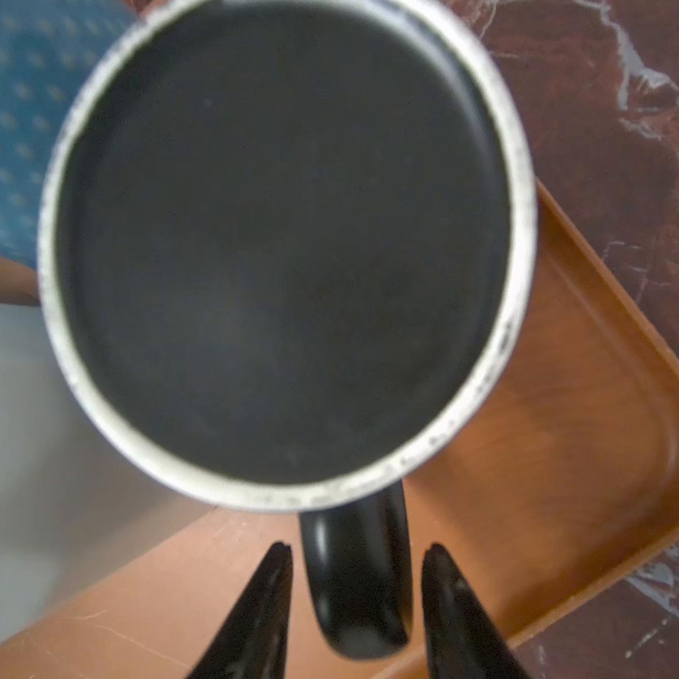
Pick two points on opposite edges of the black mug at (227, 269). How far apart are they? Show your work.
Physical span ~ 7.7 cm
Opposite edges: (42, 203), (501, 368)
Apparent span = sqrt((501 - 42)**2 + (368 - 203)**2) = 488 px
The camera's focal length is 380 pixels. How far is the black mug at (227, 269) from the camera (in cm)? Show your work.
Depth = focal length * physical span / apparent span = 380 * 7.7 / 488 = 6.0 cm
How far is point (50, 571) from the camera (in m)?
0.078
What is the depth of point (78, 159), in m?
0.065
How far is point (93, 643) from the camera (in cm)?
16.6
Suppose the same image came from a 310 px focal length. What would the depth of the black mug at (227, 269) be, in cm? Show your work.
Depth = focal length * physical span / apparent span = 310 * 7.7 / 488 = 4.9 cm
